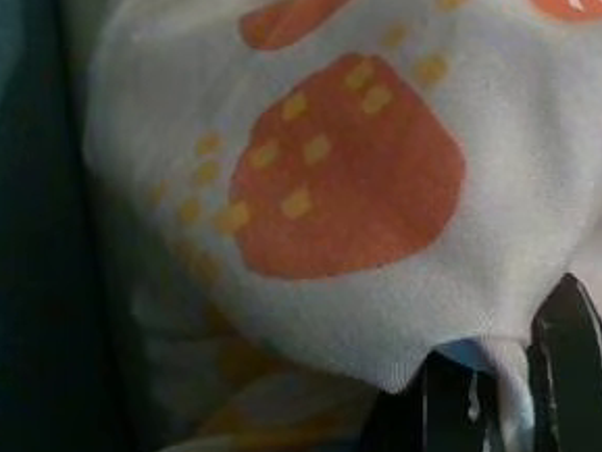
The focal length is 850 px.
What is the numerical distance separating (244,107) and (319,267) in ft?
0.104

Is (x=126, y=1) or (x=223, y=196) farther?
(x=126, y=1)

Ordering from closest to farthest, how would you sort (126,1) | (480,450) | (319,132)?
(480,450), (319,132), (126,1)

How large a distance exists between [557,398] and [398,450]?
0.050ft

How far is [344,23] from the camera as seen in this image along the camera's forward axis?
4.16 inches

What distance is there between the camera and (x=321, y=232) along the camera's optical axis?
0.087 m

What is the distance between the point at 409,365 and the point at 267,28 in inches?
2.26

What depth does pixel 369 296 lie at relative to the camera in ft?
0.265

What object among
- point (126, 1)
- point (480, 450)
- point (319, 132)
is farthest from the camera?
point (126, 1)

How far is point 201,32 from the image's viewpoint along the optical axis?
4.98 inches

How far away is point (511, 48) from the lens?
8.8 centimetres

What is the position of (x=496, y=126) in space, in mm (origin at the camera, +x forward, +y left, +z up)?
(85, -20, 10)

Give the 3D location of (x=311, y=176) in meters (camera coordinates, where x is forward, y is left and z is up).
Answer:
(0.092, -0.001, 0.006)

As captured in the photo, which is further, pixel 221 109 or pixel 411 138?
pixel 221 109

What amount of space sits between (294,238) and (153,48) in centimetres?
5.4

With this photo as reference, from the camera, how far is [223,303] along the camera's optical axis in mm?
93

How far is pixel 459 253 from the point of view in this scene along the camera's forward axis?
0.263ft

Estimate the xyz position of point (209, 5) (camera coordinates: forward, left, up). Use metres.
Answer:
(0.135, 0.014, 0.035)

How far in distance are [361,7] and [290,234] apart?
3.4 cm

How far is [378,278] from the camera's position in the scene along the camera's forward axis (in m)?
0.081

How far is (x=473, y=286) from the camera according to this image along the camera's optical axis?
0.079 meters

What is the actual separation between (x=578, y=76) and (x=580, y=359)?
30 mm
